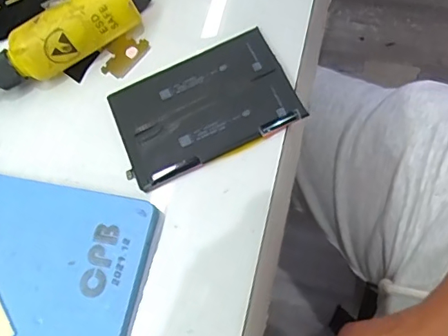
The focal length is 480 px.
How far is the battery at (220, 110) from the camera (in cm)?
28.9
